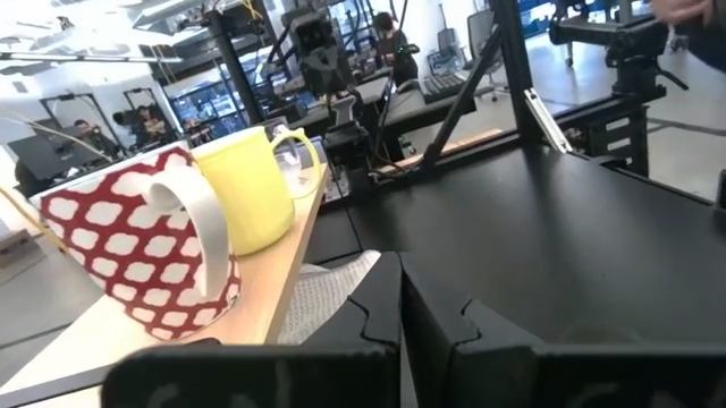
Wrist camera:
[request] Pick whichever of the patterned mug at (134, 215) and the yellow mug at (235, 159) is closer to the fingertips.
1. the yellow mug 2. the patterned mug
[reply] 2. the patterned mug
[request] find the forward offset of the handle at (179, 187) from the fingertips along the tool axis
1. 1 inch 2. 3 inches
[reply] 2. 3 inches
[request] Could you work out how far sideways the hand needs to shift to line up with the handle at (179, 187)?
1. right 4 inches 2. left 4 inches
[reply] 2. left 4 inches
